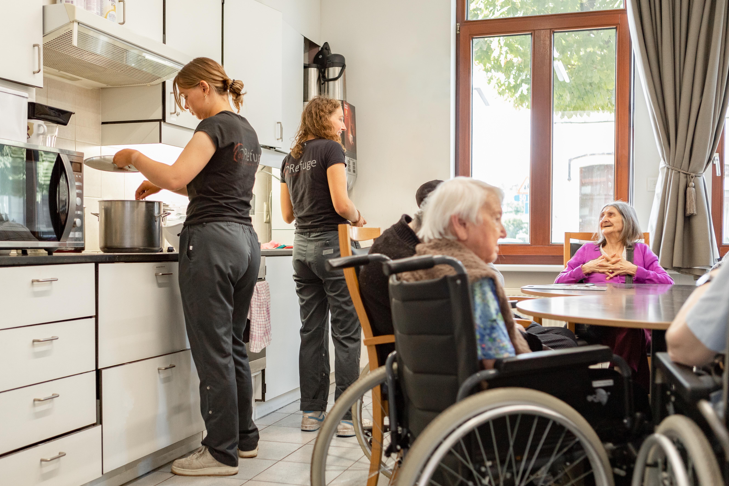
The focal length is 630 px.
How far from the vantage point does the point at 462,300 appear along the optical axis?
116 cm

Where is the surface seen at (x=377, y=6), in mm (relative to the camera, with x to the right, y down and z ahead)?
(92, -1687, 4474)

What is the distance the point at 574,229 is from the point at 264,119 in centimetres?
221

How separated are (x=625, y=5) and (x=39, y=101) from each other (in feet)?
11.6

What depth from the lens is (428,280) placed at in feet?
3.99

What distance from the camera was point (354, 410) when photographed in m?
1.75

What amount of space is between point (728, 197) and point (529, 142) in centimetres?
130

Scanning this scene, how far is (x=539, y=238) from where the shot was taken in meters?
4.30

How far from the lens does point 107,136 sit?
2.82 metres

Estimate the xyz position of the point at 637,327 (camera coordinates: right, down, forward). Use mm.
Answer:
(719, 224, 1637)

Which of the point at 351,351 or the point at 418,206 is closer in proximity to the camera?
the point at 351,351

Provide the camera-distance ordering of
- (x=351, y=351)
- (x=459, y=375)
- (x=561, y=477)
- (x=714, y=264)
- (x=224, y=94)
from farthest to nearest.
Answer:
(x=714, y=264) > (x=351, y=351) > (x=224, y=94) > (x=561, y=477) > (x=459, y=375)

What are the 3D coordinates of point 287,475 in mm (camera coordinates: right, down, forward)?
(-276, 836, 2245)

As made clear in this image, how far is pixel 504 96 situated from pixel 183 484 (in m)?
3.32

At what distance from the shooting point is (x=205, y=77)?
2.26m

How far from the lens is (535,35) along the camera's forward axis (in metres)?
4.29

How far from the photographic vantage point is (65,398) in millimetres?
1913

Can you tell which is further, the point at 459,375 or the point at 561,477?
the point at 561,477

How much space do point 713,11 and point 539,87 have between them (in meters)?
1.10

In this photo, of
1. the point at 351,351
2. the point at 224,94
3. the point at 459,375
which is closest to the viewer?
the point at 459,375

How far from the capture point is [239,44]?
3372 mm

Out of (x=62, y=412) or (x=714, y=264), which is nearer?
(x=62, y=412)

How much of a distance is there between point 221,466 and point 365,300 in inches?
38.4
